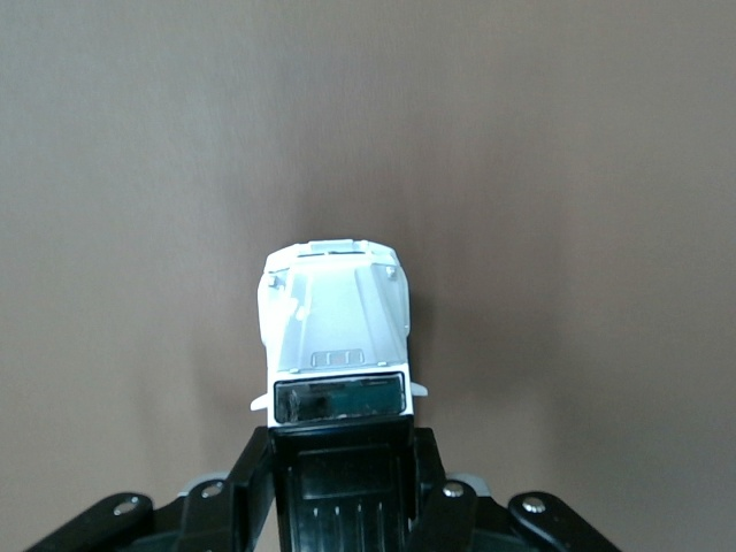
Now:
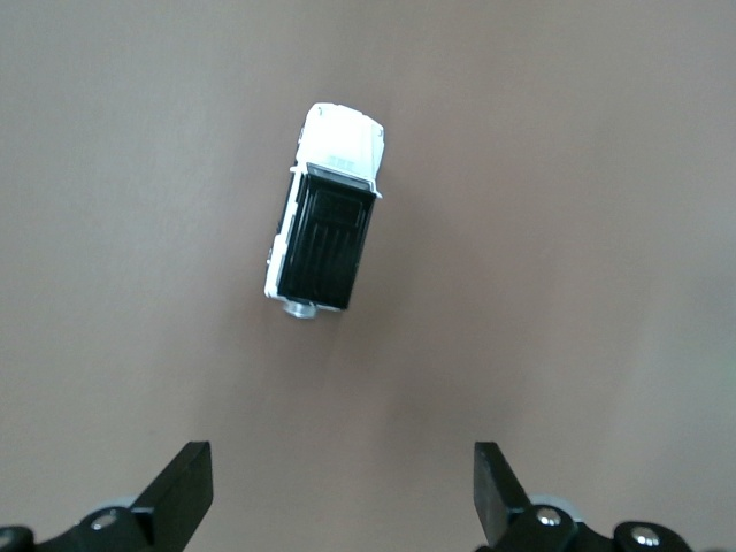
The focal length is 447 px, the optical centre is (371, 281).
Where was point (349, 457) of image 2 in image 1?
out of view
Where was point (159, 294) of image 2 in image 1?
out of view
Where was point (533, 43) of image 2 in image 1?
out of view
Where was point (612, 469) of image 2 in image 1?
out of view
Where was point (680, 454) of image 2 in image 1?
out of view
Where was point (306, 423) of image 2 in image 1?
out of view
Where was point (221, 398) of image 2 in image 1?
out of view
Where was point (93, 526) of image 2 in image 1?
on the gripper
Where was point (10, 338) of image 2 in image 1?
out of view
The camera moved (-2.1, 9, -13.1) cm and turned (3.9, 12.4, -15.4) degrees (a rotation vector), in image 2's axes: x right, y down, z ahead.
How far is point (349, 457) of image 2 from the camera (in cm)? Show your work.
In image 1: out of view, so can't triangulate
Depth ≈ 32.4 cm
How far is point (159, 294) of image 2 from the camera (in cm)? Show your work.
In image 1: out of view, so can't triangulate
Depth ≈ 27.6 cm
